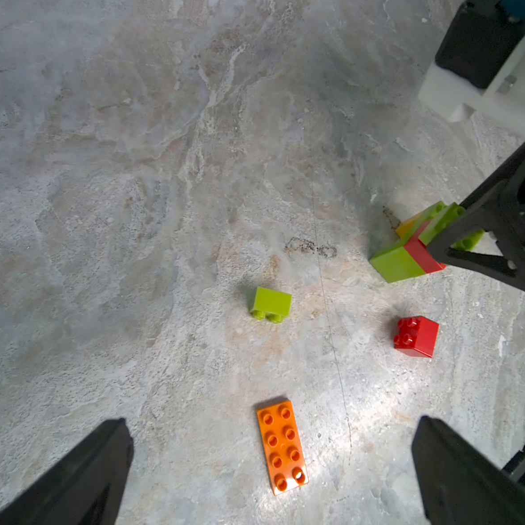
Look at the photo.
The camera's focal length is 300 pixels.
**Question:** Tell me how to nudge the arm so it's aiming right at the orange brick at <280, 434>.
A. 0.9cm right and 15.2cm down B. 0.9cm right and 15.2cm up
**Answer:** A

**Question:** What's the approach distance from the fingertips to the orange brick at <280, 434>?
A. 19.1cm B. 10.6cm C. 62.7cm D. 34.6cm
**Answer:** B

**Question:** Could you work out how far sideways the hand needs to shift to line up with the small red studded plastic brick at <416, 337>?
A. 13.6cm left B. 13.6cm right
**Answer:** B

**Question:** What is the projected distance from the fingertips to the small red studded plastic brick at <416, 337> along the approach direction?
A. 3.8cm B. 1.9cm C. 15.6cm D. 7.7cm
**Answer:** C

**Question:** What forward advance puts the fingertips level with the lime green plastic brick at <271, 307>?
A. 15.3cm B. 7.1cm
**Answer:** A

